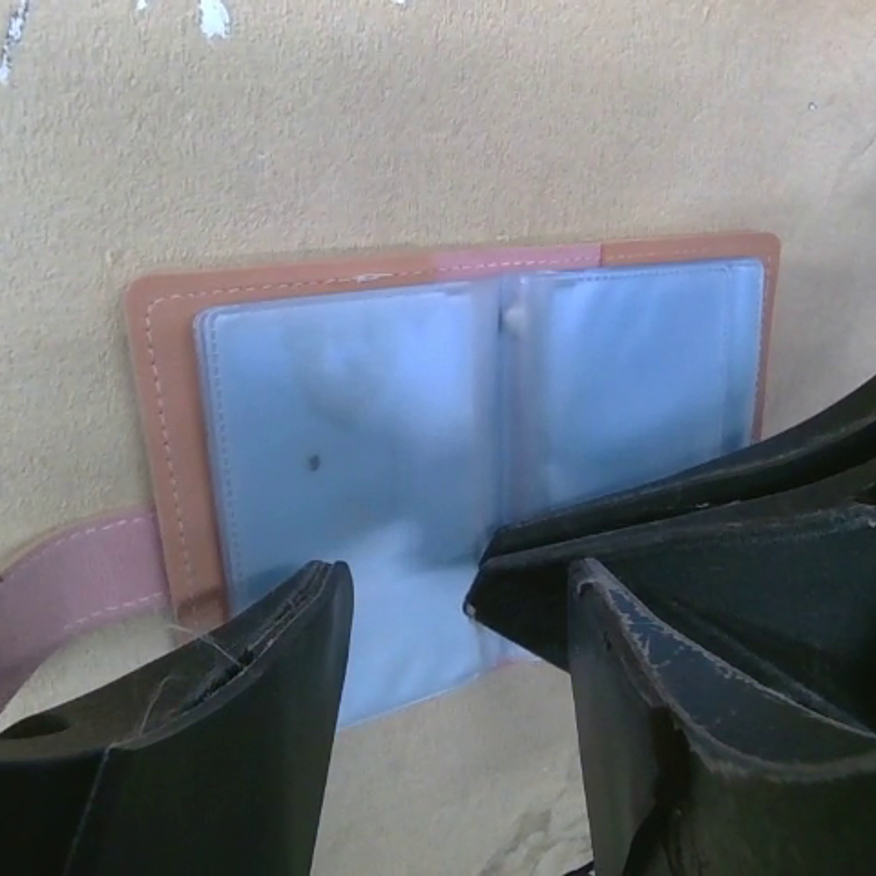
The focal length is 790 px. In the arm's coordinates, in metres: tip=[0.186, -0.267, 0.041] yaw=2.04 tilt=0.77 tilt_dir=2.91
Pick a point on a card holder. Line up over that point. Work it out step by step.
Card holder: pixel (442, 411)
Spot straight below the gripper: (400, 536)
Offset right in the picture: about 0.010 m
Offset up in the picture: about 0.026 m
Picture right, in the arm's axes = (cos(yaw), sin(yaw)) = (cos(2.04), sin(2.04)) = (-0.452, 0.892)
Picture up, in the arm's axes = (-sin(yaw), cos(yaw)) = (-0.892, -0.452)
Move = offset right * picture right + offset up * picture up = 0.010 * (-0.452, 0.892) + 0.026 * (-0.892, -0.452) = (-0.028, -0.003) m
Goal = tip + move = (0.186, -0.267) + (-0.028, -0.003) = (0.158, -0.270) m
Distance to move = sqrt((-0.028)^2 + (-0.003)^2) = 0.028 m
Lined up to begin with (within 0.02 m)? 0.028 >= 0.02, so no
